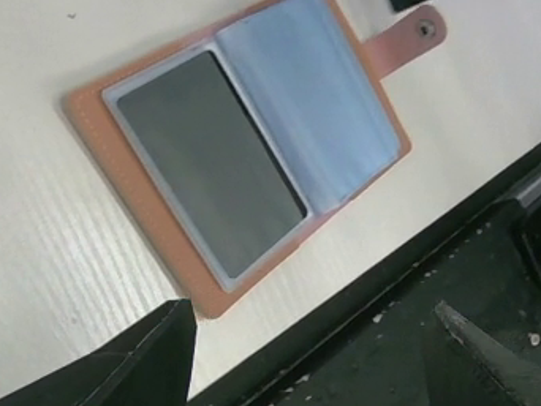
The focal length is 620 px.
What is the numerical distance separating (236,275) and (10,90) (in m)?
0.110

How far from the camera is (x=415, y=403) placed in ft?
1.015

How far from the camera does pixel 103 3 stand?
0.256 metres

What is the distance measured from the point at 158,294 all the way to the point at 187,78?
0.296ft

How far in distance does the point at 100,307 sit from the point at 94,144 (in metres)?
0.061

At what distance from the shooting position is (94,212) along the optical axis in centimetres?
23.7

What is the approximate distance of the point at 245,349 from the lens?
0.866 ft

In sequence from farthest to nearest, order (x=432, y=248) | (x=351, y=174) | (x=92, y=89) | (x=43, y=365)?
1. (x=432, y=248)
2. (x=351, y=174)
3. (x=92, y=89)
4. (x=43, y=365)

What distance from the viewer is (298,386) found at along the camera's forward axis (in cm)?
27.4

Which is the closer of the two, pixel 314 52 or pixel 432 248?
pixel 314 52

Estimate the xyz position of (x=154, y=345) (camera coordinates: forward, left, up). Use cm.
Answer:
(11.5, 2.2, -2.7)

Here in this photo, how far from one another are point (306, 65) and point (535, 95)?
217mm

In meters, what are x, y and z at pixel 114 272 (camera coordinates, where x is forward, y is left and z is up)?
(0.238, 0.059, -0.027)

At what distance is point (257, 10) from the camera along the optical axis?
0.966ft

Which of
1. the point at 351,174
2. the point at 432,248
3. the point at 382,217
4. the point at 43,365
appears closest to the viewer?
the point at 43,365

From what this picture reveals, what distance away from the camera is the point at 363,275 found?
1.021 feet

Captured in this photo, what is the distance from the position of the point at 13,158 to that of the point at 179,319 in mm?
122

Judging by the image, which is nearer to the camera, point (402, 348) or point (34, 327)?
point (34, 327)

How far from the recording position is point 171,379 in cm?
12.7

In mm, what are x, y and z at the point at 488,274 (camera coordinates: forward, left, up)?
(363, -131, -43)

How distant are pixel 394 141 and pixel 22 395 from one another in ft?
0.870

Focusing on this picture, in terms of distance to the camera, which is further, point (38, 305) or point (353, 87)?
point (353, 87)

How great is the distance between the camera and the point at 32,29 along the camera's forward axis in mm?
238
